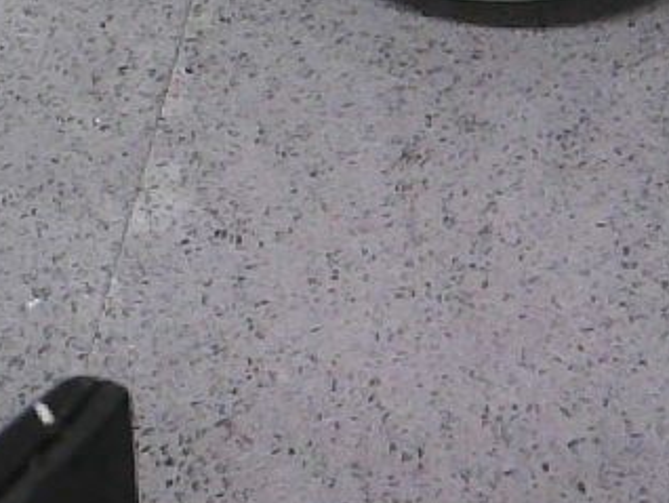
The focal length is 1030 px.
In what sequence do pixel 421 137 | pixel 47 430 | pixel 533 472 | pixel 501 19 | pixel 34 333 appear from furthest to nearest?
pixel 501 19, pixel 421 137, pixel 34 333, pixel 533 472, pixel 47 430

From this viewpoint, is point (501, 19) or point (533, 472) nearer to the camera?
point (533, 472)

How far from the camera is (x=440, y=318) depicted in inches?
11.63

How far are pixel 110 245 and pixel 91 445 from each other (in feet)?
0.71

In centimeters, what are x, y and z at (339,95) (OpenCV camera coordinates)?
(0.2, -5.1, 33.9)

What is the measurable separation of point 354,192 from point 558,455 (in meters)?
0.10

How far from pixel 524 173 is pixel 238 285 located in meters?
0.09

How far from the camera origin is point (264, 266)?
0.31 meters

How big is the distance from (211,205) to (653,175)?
136 mm

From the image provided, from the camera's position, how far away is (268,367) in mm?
293

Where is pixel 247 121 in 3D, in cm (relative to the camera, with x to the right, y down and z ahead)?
(-2.8, -4.2, 33.6)

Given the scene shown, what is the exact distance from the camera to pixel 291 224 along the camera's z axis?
31.5cm

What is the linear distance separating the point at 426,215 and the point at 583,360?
0.06 m

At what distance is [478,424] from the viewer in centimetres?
27.9

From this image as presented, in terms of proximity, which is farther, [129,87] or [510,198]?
[129,87]

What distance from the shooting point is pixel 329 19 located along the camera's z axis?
35.5cm

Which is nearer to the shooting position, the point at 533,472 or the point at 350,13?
the point at 533,472

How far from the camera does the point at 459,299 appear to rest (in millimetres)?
298

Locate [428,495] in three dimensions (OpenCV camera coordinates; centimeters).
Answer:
(2.4, 6.2, 27.2)

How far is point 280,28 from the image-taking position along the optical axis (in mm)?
355

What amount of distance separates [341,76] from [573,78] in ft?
0.25

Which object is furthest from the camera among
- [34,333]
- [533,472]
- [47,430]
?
[34,333]

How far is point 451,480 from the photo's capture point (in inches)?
10.74
